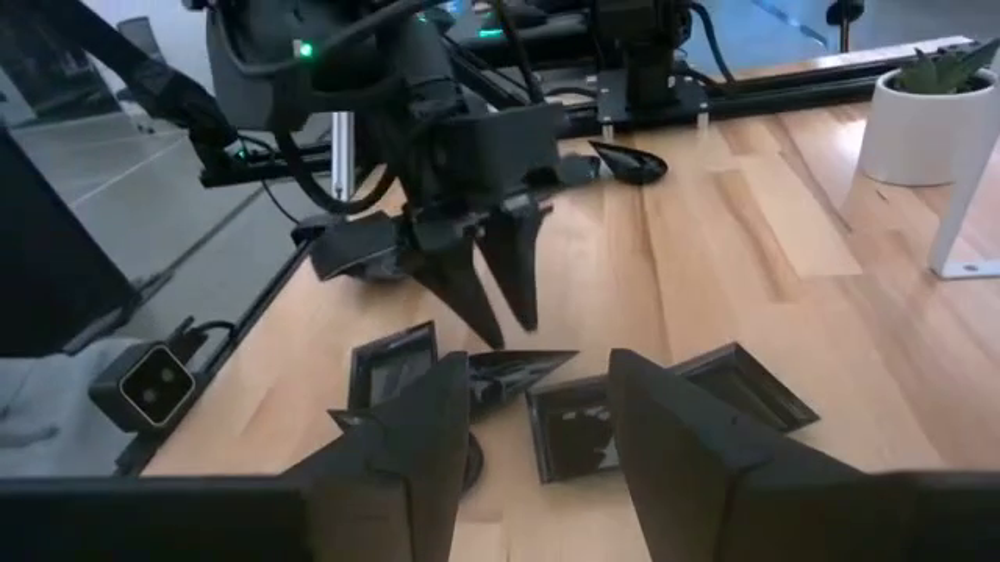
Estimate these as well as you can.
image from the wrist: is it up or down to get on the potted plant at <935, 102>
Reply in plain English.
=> Up from the camera's view.
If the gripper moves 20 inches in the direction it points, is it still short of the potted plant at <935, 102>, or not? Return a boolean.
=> false
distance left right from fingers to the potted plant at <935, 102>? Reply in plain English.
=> Approximately 12.3 inches right.
